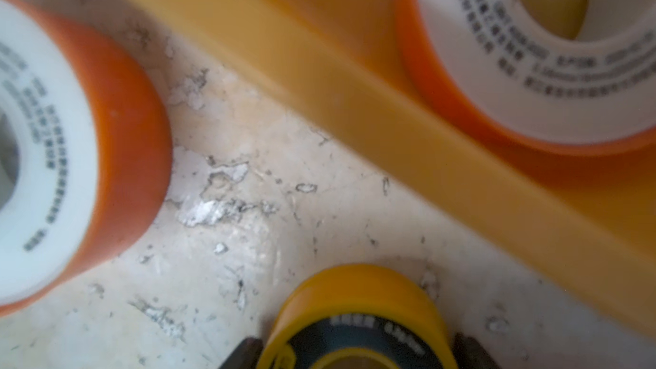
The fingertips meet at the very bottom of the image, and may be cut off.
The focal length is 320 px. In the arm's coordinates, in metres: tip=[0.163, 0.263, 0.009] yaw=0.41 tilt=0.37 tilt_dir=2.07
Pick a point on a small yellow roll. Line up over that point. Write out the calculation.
Small yellow roll: pixel (360, 300)
Going straight down, the gripper lands at: (349, 356)
Error right in the picture ≈ 0.004 m
Error up in the picture ≈ 0.024 m
Picture right, in the arm's axes = (cos(yaw), sin(yaw)) = (cos(0.41), sin(0.41)) = (0.917, 0.399)
Picture up, in the arm's axes = (-sin(yaw), cos(yaw)) = (-0.399, 0.917)
Move = error right * picture right + error up * picture up = 0.004 * (0.917, 0.399) + 0.024 * (-0.399, 0.917) = (-0.006, 0.024) m
New position = tip + move = (0.163, 0.263) + (-0.006, 0.024) = (0.157, 0.287) m
Distance to move = sqrt((-0.006)^2 + 0.024^2) = 0.025 m
Lined up before the move (within 0.02 m)? 0.025 >= 0.02, so no
